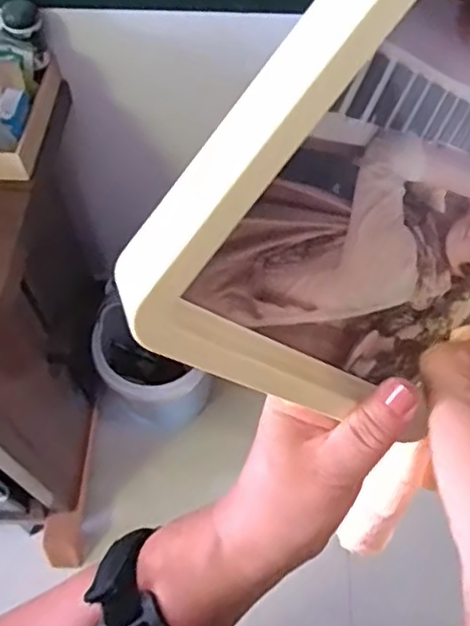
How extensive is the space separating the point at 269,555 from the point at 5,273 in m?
0.628

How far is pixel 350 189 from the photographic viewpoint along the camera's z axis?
0.735 ft

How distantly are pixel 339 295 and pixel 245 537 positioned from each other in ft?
0.407

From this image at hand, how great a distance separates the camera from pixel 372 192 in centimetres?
22.8

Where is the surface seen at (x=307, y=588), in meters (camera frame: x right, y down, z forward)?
(0.082, 0.297, 0.742)

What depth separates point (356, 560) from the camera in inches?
29.01

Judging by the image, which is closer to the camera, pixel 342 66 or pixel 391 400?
pixel 342 66

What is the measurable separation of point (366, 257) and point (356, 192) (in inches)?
1.29

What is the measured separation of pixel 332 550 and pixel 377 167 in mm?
609

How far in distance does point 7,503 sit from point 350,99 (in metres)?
1.197

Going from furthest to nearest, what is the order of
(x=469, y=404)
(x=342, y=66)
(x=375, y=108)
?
(x=469, y=404)
(x=375, y=108)
(x=342, y=66)

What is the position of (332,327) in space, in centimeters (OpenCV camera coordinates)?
(4.2, 0.5, 26.8)

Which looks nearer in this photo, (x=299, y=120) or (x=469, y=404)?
(x=299, y=120)

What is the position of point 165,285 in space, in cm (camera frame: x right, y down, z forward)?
(-2.2, -1.0, 20.4)

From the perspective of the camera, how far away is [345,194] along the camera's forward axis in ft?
0.738

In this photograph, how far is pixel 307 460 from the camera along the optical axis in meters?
0.287

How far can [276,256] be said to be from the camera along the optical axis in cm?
23.4

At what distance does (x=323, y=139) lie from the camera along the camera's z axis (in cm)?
20.6

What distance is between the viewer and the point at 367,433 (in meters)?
0.271

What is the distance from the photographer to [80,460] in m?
1.344

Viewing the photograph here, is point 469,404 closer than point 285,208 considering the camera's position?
No

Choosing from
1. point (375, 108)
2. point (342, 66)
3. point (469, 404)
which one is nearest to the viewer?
point (342, 66)

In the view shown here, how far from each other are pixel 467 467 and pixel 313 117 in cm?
14.9
